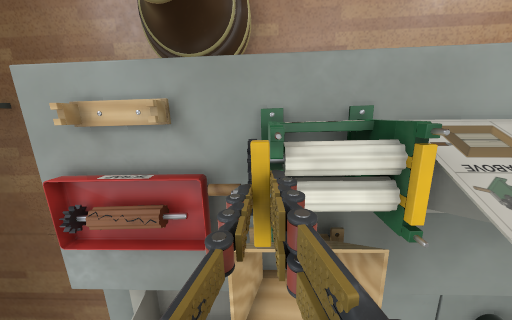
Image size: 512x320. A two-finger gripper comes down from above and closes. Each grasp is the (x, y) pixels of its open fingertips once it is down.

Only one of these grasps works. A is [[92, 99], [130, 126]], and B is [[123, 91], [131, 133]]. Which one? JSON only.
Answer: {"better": "B", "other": "slips"}

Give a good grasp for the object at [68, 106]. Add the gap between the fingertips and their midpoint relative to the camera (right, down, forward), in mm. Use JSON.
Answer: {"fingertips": [[117, 94], [123, 131]], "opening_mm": 73, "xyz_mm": [-276, -95, 399]}

